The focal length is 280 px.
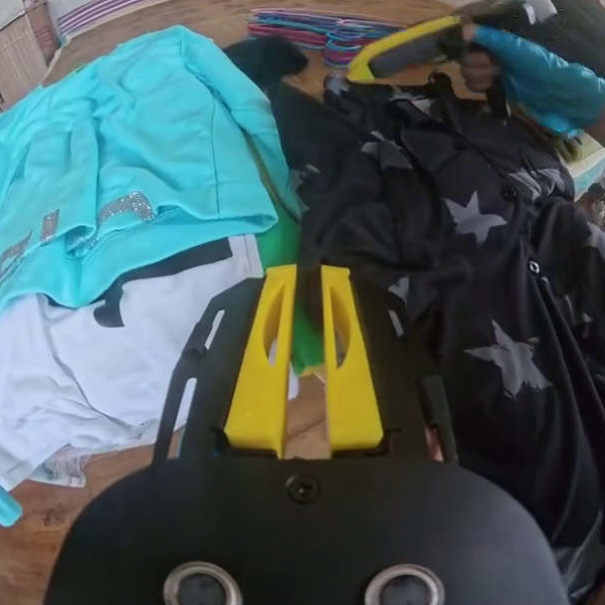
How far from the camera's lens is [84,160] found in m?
0.256

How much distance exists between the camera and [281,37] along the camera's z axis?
39.0 centimetres

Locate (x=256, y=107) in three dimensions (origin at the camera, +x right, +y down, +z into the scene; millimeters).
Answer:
(-60, -239, 295)

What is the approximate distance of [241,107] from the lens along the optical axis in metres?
0.295

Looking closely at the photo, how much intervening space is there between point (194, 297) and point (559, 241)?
1.496 feet

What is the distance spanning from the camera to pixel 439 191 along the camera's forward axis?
300mm

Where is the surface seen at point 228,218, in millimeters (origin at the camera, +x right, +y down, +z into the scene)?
(-63, -70, 229)

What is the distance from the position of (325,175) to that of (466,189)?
0.197 meters

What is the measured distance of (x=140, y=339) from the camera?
0.681ft

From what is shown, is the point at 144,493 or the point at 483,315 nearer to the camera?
the point at 144,493

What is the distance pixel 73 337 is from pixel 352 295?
0.245 meters

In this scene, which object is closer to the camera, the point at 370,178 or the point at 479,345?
the point at 479,345

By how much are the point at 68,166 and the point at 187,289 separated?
265 mm

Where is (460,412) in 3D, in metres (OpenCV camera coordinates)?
(0.131, 0.096, 0.209)

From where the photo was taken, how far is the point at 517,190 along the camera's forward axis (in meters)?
0.305

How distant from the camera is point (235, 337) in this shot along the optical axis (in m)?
0.090

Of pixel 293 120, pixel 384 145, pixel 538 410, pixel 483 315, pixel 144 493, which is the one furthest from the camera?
pixel 384 145

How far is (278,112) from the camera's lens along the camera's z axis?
0.289m

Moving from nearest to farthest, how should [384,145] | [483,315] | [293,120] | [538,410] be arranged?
[538,410], [483,315], [293,120], [384,145]

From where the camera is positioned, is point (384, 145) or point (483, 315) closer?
point (483, 315)

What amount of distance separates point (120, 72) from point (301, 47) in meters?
0.454

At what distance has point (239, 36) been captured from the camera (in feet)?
1.862
